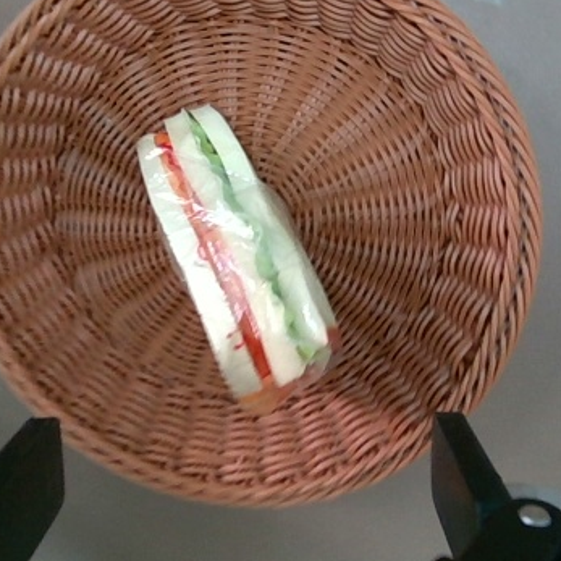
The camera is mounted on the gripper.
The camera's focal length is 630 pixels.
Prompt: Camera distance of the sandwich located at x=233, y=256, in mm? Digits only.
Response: 270

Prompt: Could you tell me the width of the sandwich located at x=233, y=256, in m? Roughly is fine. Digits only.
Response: 0.05

